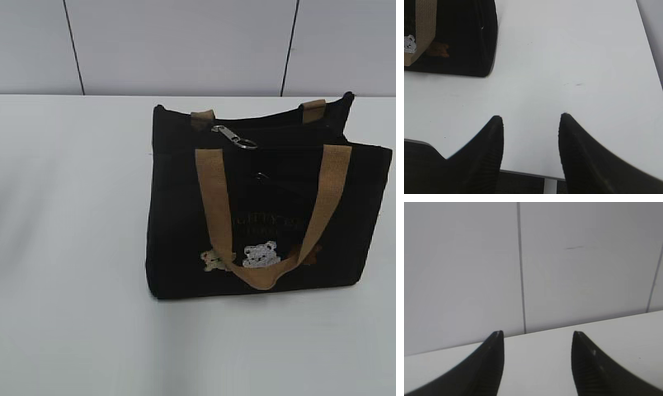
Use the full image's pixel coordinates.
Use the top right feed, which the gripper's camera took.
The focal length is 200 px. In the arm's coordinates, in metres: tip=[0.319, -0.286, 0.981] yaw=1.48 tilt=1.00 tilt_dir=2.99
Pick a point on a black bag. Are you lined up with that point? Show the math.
Black bag: pixel (465, 36)
Going straight down, the gripper lands at: (517, 182)
Error right in the image ≈ -0.090 m
Error up in the image ≈ 0.193 m
Image right, in the arm's axes = (cos(yaw), sin(yaw)) = (cos(1.48), sin(1.48)) = (0.091, 0.996)
Image up, in the arm's axes = (-sin(yaw), cos(yaw)) = (-0.996, 0.091)
Move = error right · image right + error up · image up = -0.090 · (0.091, 0.996) + 0.193 · (-0.996, 0.091) = (-0.200, -0.072) m
Goal = tip + move = (0.319, -0.286) + (-0.200, -0.072) = (0.119, -0.358) m
Length of the move = √((-0.200)² + (-0.072)²) = 0.213 m
Lined up (within 0.02 m)? 0.213 ≥ 0.02, so no
